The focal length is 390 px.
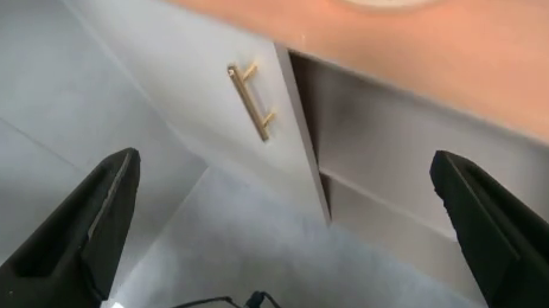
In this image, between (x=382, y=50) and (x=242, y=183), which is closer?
(x=382, y=50)

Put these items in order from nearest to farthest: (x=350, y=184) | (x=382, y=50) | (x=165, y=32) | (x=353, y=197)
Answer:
(x=382, y=50)
(x=165, y=32)
(x=350, y=184)
(x=353, y=197)

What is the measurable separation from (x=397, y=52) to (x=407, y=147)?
377 mm

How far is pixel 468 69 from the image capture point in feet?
0.832

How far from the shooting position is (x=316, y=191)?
25.86 inches

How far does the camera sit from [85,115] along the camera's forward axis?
0.705m

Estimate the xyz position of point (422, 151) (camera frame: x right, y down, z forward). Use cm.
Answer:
(23.2, -0.4, 61.2)

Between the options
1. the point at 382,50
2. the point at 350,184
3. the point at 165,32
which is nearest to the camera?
the point at 382,50

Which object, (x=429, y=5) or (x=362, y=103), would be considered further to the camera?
(x=362, y=103)

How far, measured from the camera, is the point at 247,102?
0.420m

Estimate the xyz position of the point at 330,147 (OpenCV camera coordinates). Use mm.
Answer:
(92, -10, 645)

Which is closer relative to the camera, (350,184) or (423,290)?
(350,184)

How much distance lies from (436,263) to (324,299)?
10.95 inches

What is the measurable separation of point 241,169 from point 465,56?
63.4cm

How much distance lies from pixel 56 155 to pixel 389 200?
59.4 cm

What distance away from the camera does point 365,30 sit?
28.3 centimetres

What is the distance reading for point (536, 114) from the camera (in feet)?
0.760

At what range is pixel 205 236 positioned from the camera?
3.438 feet

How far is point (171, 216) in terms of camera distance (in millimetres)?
1095

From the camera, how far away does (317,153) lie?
0.644 m

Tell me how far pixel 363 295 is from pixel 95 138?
0.682 meters

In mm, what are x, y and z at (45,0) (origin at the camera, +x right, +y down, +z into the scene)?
(-333, -224, 556)

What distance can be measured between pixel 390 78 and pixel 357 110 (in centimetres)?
41.0
